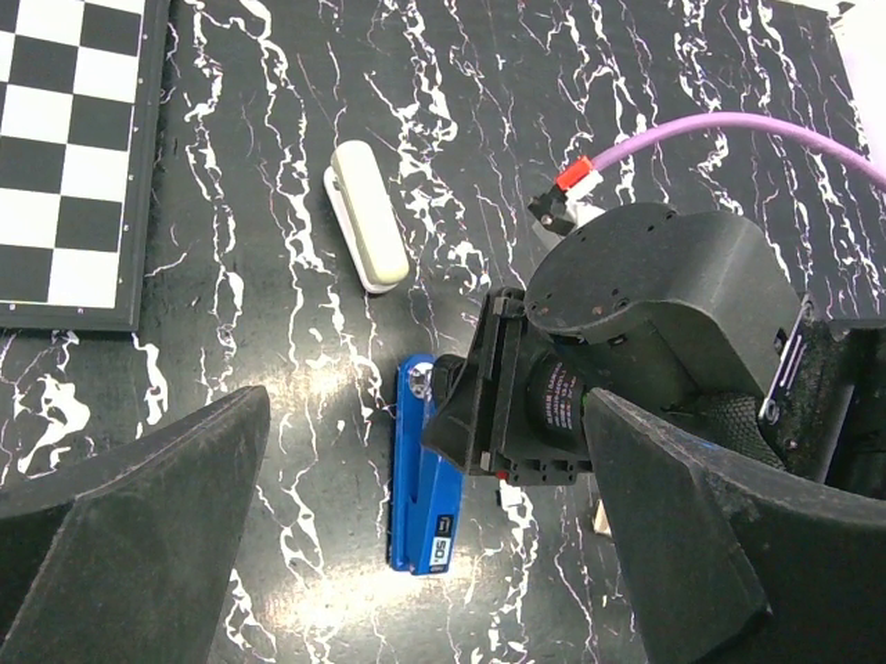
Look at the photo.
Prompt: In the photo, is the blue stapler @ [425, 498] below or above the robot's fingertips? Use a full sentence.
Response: In the photo, the blue stapler @ [425, 498] is below the robot's fingertips.

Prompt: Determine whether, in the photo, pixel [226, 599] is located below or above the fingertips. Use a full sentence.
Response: Pixel [226, 599] appears below the fingertips in the photo.

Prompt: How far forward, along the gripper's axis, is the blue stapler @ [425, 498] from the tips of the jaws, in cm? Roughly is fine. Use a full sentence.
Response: Along the gripper's pointing direction, the blue stapler @ [425, 498] lies ahead of the fingertips by 6 centimetres.

